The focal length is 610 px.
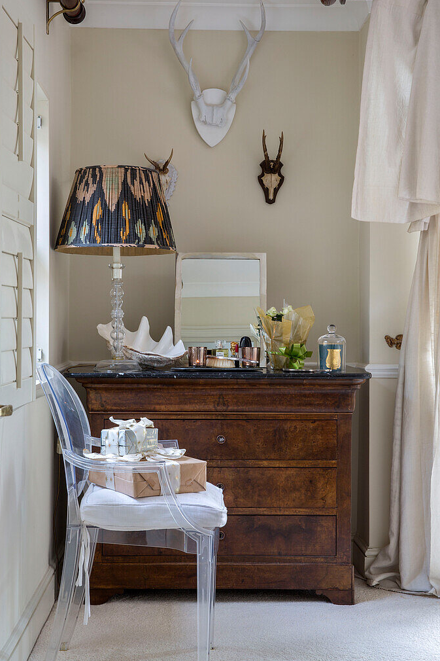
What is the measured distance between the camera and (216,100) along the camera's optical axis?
115 inches

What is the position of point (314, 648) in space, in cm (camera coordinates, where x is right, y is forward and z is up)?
(33, 213, -110)

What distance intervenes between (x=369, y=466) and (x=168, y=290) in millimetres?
1240

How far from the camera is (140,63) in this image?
2922 mm

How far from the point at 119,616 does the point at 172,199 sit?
6.03 ft

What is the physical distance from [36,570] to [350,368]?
5.03 feet

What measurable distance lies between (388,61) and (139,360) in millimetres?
1574

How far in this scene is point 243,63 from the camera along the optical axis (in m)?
2.84

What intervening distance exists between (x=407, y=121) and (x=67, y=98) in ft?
5.04

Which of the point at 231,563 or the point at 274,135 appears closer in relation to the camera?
the point at 231,563

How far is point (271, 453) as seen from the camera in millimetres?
2445

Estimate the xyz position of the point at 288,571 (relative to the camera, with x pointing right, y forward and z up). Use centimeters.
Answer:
(27, 245, -96)

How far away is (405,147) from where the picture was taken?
2.39 m

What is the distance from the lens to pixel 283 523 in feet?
8.00

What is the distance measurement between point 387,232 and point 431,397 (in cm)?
77

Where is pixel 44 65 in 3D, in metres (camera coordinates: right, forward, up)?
(-0.68, 2.34, 1.02)

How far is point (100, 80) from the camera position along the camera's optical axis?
292 centimetres

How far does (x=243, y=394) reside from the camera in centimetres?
243

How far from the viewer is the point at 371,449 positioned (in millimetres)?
2767

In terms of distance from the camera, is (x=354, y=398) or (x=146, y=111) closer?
(x=354, y=398)

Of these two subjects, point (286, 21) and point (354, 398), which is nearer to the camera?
point (354, 398)
